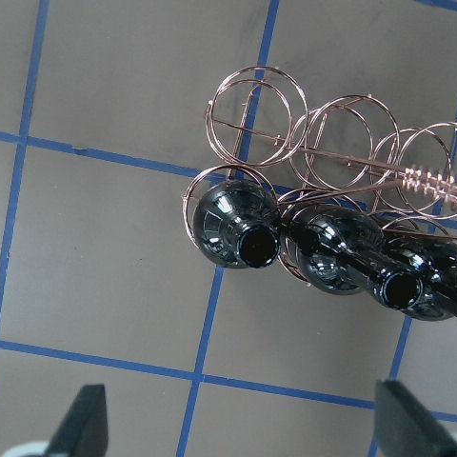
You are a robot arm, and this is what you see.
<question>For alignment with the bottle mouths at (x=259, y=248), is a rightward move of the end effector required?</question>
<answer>yes</answer>
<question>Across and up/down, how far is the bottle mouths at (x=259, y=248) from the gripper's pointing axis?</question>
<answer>1.9 centimetres right, 3.9 centimetres up</answer>
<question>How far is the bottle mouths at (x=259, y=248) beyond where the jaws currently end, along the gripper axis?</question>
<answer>9.9 centimetres</answer>
